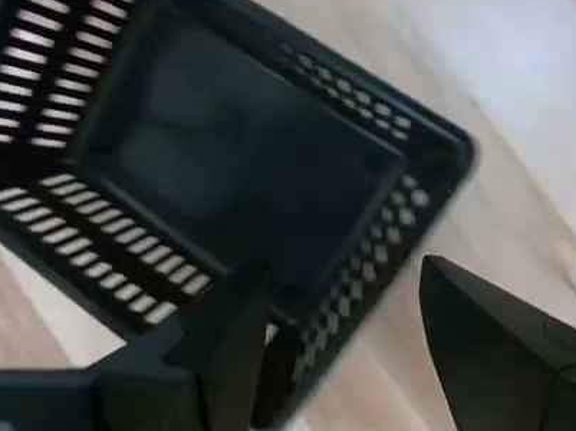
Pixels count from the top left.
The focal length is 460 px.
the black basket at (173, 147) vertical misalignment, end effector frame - 0.005 m up.
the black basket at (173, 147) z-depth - 0.201 m.
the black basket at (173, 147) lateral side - Left.
